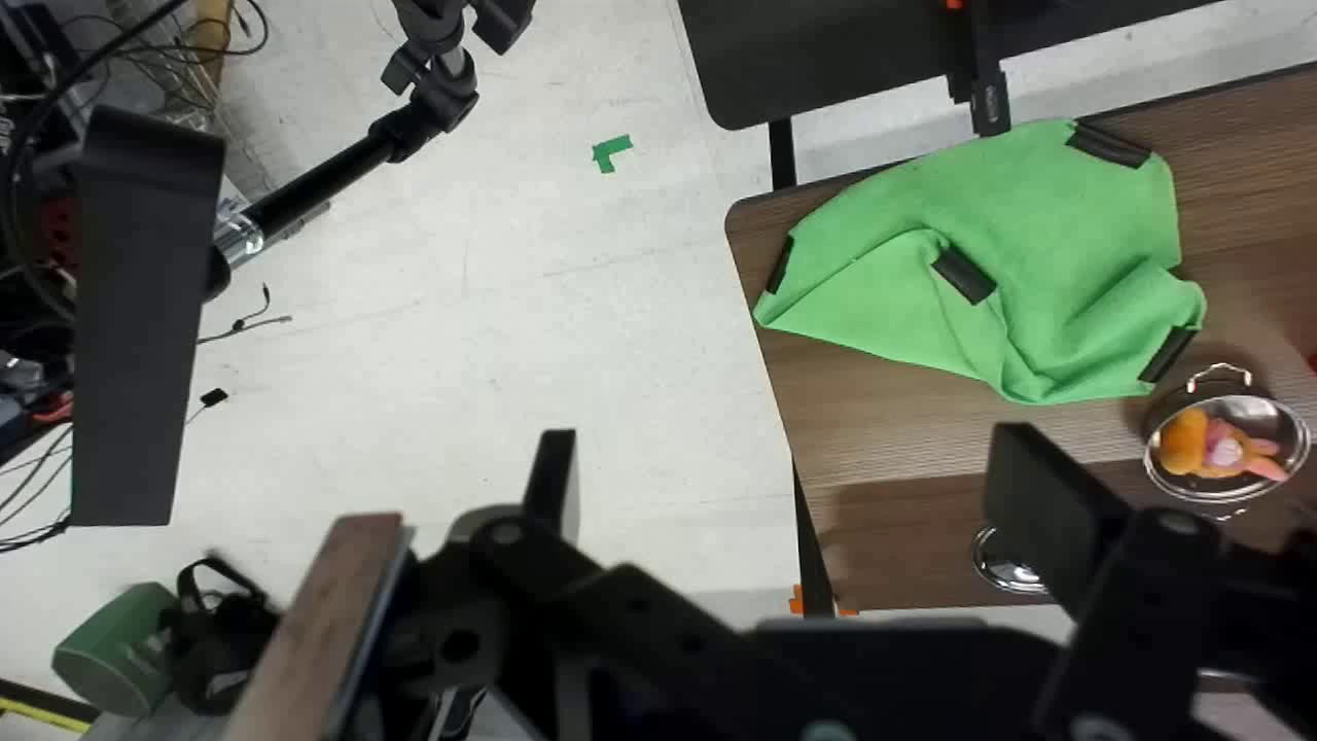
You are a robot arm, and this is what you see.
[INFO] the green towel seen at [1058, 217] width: 19.0 cm
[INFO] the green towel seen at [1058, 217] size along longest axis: 26.9 cm
